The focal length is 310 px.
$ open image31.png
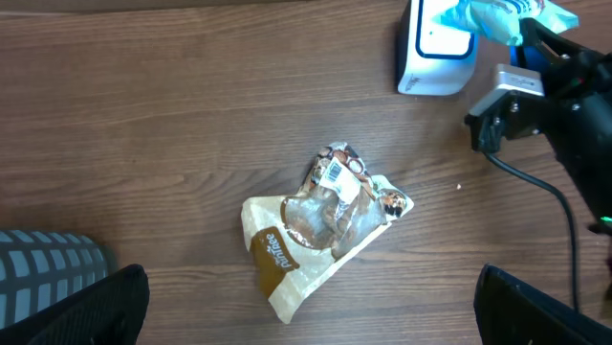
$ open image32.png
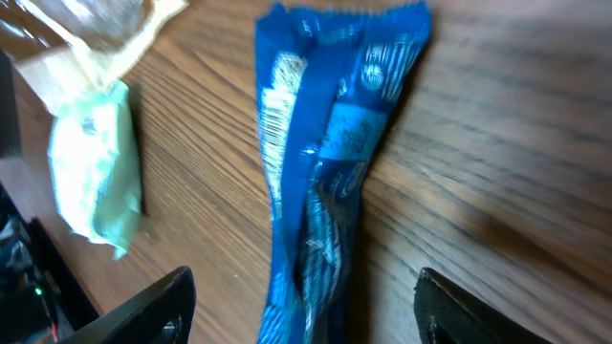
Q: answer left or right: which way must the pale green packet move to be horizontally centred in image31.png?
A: left
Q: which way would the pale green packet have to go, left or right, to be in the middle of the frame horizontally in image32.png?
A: right
